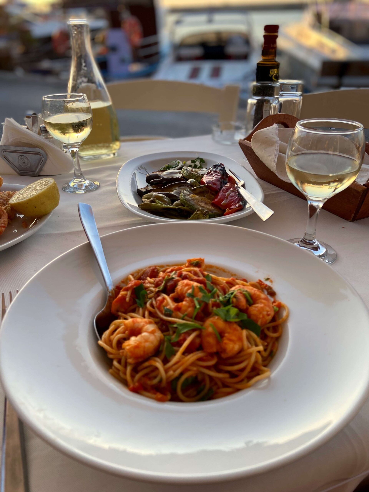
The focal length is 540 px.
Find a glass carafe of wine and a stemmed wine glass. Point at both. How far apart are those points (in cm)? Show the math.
Glass carafe of wine: pixel (94, 94), depth ~ 88.1 cm
Stemmed wine glass: pixel (323, 169), depth ~ 57.2 cm
Offset in the image plane ~ 33.7 cm
Depth offset = 88.1 - 57.2 = 30.9 cm
Straight-line distance = sqrt(offset in the image plane**2 + depth offset**2) = sqrt(33.7**2 + 30.9**2) = 45.7 cm
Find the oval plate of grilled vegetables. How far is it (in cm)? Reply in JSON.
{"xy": [185, 187], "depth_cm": 71.0}
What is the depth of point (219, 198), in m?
0.68
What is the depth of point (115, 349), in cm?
51.9
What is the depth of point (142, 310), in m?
0.56
